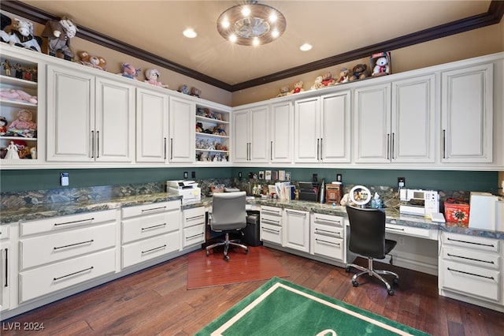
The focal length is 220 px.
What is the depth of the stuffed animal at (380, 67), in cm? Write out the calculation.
Edges: (380, 57), (380, 75)
Actual size ≈ 25.0 cm
Size in the image = 75 - 57 = 18 px
Distance from the camera = focal length * actual size / size in the image = 220 * 25.0 / 18 = 305.6 cm
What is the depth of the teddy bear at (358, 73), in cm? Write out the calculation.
Edges: (348, 74), (369, 74)
Actual size ≈ 28.5 cm
Size in the image = 369 - 348 = 21 px
Distance from the camera = focal length * actual size / size in the image = 220 * 28.5 / 21 = 298.6 cm
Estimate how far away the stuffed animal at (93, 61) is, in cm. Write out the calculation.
Edges: (77, 56), (106, 63)
Actual size ≈ 37.4 cm
Size in the image = sqrt((106 - 77)^2 + (63 - 56)^2) = 30 px
Distance from the camera = focal length * actual size / size in the image = 220 * 37.4 / 30 = 274.3 cm
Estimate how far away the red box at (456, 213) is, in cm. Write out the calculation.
Edges: (456, 198), (456, 224)
Actual size ≈ 27.1 cm
Size in the image = 224 - 198 = 26 px
Distance from the camera = focal length * actual size / size in the image = 220 * 27.1 / 26 = 229.3 cm
